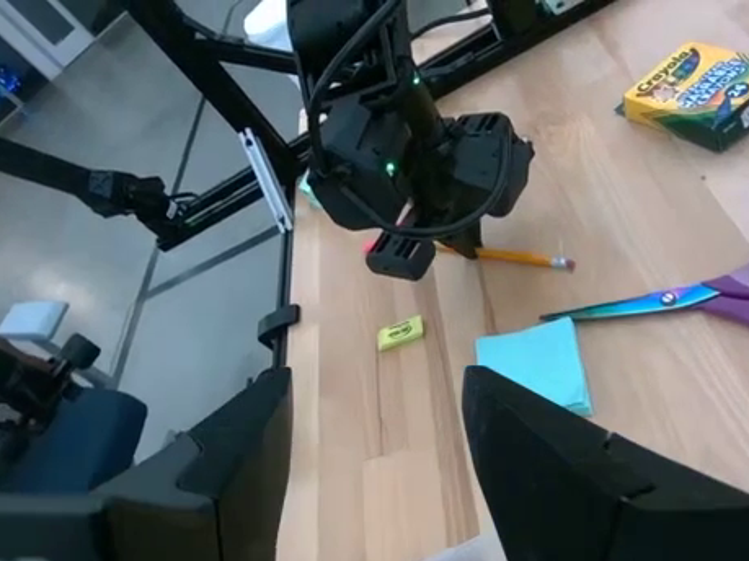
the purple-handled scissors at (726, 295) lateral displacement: Right 263 millimeters
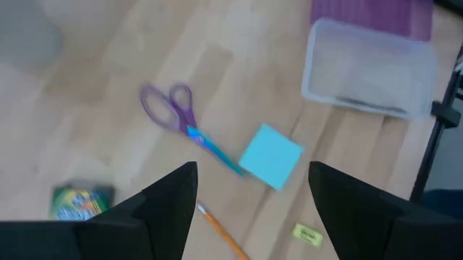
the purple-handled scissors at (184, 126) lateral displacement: Left 87 millimeters
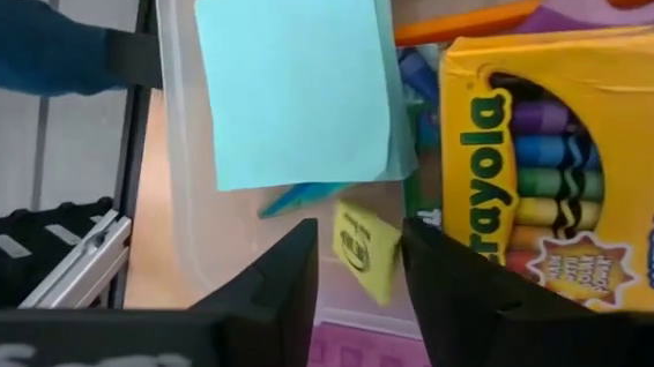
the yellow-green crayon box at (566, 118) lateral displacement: Right 42 millimeters
